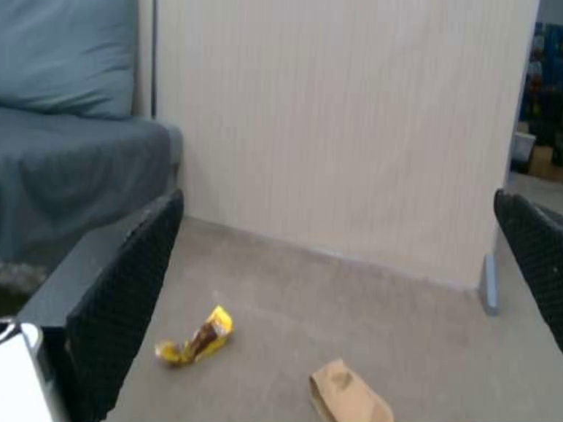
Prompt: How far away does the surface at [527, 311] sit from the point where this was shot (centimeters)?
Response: Approximately 113.4 centimeters.

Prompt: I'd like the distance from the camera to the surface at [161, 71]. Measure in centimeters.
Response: Approximately 140.7 centimeters.

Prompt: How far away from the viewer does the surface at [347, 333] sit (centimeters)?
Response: Approximately 93.7 centimeters.

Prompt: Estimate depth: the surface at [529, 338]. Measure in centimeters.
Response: Approximately 100.1 centimeters.

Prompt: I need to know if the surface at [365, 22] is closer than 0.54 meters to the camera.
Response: No.

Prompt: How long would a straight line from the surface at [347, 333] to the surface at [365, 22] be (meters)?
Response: Approximately 0.745 meters.

